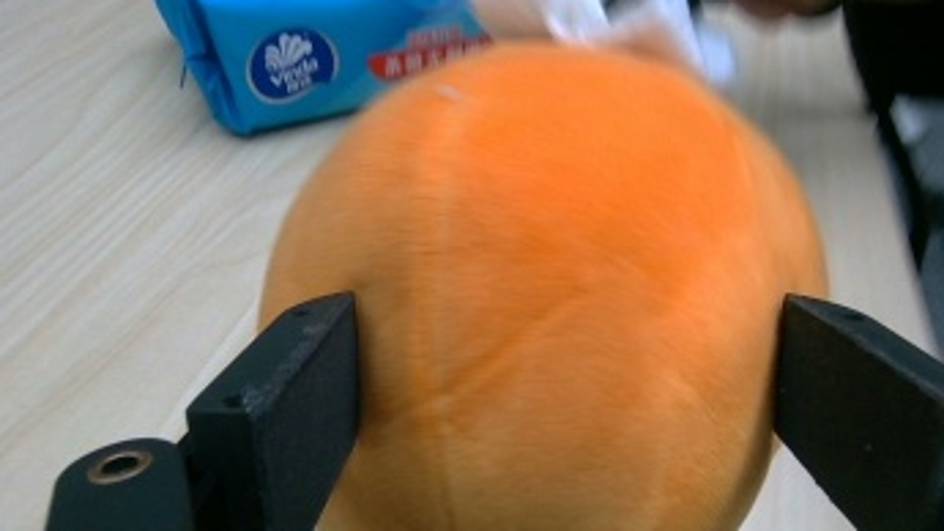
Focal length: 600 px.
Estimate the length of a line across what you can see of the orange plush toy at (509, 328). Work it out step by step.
True size ≈ 8.5 cm
Edge pixels: (274, 252), (769, 412)
Size in pixels = √((769 − 274)² + (412 − 252)²) = 520 px
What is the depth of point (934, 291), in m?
1.112
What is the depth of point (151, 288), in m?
0.202
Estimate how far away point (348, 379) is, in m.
0.084
